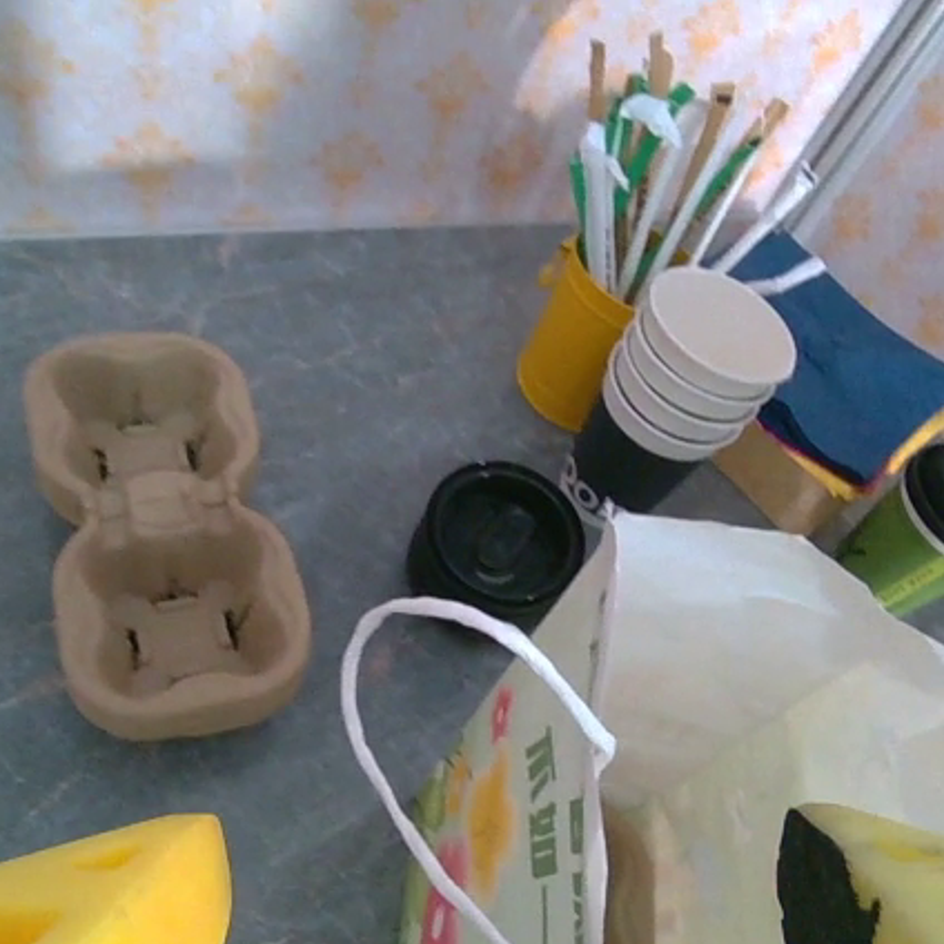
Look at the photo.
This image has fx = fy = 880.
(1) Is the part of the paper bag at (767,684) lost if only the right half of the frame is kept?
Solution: no
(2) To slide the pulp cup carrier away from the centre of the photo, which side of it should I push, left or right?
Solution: right
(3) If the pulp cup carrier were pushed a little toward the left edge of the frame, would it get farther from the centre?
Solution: yes
